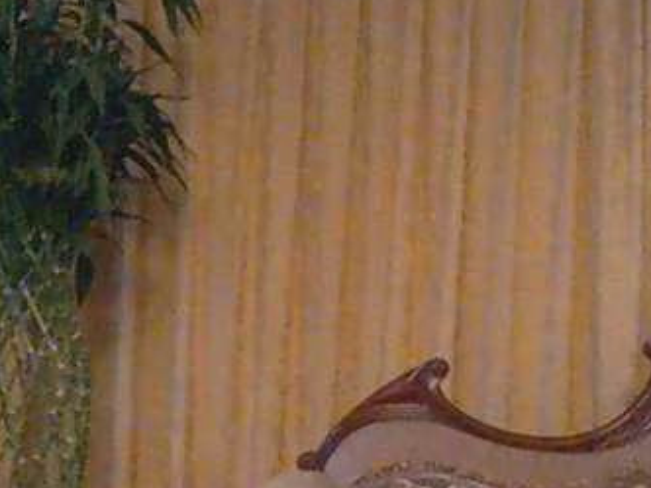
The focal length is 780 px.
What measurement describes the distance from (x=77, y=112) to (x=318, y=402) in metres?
1.158

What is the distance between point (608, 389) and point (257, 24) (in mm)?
1620

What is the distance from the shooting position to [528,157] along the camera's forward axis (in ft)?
8.089

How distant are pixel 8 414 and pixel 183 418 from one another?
2.142 feet

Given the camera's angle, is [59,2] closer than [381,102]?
Yes

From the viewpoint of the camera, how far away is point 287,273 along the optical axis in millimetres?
2531

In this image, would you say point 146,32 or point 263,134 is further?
point 263,134

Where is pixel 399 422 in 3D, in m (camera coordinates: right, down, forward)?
(0.186, 0.452, 1.912)

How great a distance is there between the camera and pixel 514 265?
2441mm

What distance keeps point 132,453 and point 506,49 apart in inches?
70.25

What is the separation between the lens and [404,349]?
2.460 m

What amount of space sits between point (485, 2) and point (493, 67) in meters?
0.206

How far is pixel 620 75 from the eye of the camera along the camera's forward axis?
2451 millimetres

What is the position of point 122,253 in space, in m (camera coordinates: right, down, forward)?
(-0.673, 0.037, 2.594)

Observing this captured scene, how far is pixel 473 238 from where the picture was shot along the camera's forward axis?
8.081ft

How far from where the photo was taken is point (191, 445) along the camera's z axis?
250.8 centimetres

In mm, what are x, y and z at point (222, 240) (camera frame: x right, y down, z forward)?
(-337, -8, 2566)

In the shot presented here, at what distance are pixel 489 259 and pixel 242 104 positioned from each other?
946 mm

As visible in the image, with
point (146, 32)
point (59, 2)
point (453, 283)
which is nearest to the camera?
point (59, 2)

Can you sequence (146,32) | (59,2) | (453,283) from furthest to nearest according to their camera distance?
(453,283)
(146,32)
(59,2)

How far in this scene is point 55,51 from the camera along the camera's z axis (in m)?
1.875

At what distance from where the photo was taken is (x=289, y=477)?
73.16 inches

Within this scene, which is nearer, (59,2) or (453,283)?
(59,2)
